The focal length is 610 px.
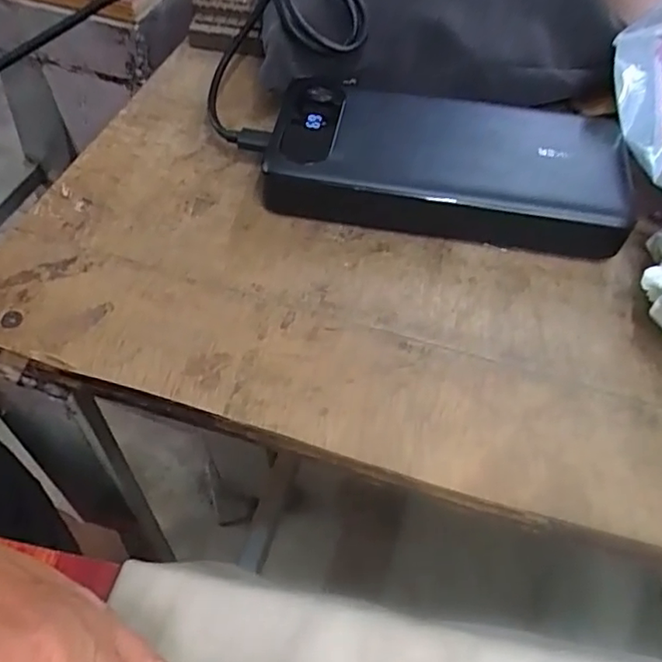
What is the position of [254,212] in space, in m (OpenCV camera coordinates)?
(-0.034, -0.052, 0.268)

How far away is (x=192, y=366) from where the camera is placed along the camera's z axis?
0.220m

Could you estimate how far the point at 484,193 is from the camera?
250mm

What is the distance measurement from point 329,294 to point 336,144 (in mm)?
64

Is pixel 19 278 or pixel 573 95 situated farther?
pixel 573 95

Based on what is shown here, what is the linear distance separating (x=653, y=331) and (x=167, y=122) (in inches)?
9.45

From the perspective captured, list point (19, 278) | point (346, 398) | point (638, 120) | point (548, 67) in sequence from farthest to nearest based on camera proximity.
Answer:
point (548, 67) → point (638, 120) → point (19, 278) → point (346, 398)

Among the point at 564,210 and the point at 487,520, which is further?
the point at 487,520

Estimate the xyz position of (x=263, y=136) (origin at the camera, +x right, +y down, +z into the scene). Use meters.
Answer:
(-0.030, -0.088, 0.276)

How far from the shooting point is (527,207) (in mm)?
243

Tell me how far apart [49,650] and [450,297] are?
0.581ft

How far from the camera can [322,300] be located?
0.241 meters

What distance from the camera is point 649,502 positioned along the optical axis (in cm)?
20.0

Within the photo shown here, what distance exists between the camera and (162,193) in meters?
0.272

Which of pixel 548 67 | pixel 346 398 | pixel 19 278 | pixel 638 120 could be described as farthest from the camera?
pixel 548 67

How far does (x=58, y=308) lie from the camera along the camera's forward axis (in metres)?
0.233

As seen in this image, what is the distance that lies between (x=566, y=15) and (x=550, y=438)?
0.707ft

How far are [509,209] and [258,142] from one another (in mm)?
115

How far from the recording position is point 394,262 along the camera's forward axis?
257mm

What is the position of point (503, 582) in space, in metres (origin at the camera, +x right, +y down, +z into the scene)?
(0.080, 0.117, 0.282)

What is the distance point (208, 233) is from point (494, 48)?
0.535 ft

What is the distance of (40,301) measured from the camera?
235 millimetres

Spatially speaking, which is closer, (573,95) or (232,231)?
(232,231)
